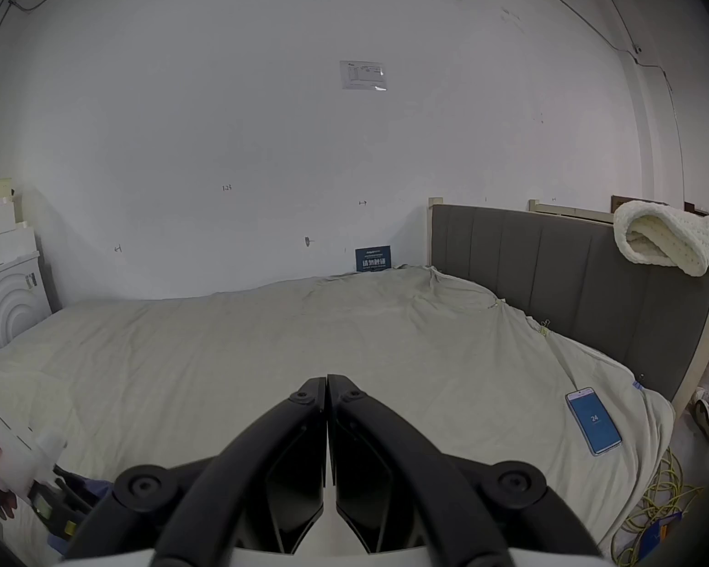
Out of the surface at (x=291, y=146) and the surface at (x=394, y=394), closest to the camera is the surface at (x=394, y=394).
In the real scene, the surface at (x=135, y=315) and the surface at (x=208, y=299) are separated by 0.327 m, point to point.
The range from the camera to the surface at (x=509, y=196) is 1.360 m.
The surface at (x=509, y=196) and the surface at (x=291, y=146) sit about 1.281 m from each other.
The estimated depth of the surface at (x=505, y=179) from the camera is 1.320 m.
